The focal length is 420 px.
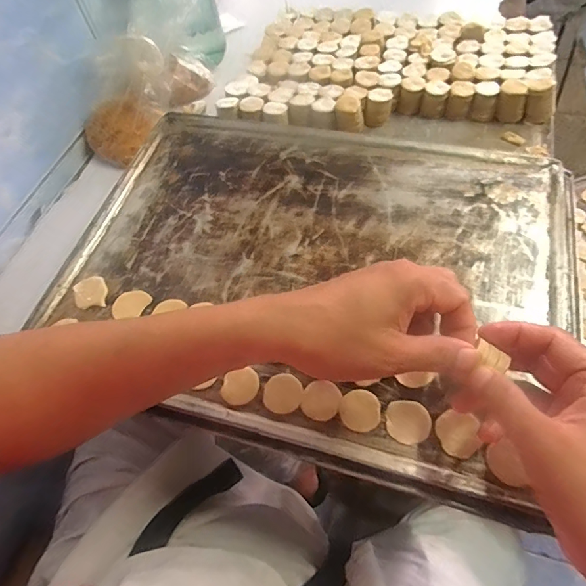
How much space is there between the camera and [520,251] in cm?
37.5

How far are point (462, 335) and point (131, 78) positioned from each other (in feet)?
1.767

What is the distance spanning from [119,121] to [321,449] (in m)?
0.534

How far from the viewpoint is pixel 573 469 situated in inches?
8.20

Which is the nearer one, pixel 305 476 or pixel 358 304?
pixel 358 304

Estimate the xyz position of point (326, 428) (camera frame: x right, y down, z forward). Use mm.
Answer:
(26, 102, 324)

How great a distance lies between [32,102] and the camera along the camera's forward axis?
52.3 cm

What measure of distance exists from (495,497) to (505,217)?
24.6cm

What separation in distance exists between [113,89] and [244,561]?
23.56 inches

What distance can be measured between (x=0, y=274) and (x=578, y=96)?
7.170ft

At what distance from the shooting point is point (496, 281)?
36.6 centimetres

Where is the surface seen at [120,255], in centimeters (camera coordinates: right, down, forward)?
(-17.6, -4.0, 43.4)

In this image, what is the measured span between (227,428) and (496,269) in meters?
0.269

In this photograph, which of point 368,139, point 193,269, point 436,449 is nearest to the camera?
point 436,449

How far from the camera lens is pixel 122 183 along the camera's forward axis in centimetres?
47.3

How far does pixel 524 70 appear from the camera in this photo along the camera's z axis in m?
0.548

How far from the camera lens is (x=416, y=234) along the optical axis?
0.400 m

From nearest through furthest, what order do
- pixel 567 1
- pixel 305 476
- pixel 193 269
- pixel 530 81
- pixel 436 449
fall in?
pixel 436 449, pixel 193 269, pixel 530 81, pixel 305 476, pixel 567 1

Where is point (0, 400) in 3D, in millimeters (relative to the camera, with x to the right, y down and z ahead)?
(-176, 64, 263)

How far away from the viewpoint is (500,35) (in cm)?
59.8

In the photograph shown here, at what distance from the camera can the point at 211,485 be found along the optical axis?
541 mm

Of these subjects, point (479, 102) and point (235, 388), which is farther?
point (479, 102)

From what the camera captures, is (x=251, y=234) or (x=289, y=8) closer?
(x=251, y=234)
